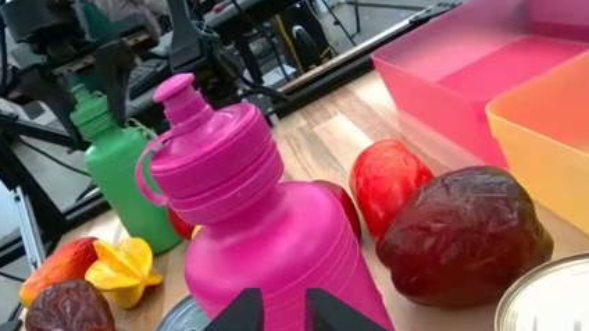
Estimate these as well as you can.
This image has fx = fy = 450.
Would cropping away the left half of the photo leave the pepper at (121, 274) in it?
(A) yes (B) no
B
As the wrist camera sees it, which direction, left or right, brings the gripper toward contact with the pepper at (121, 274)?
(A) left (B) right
A
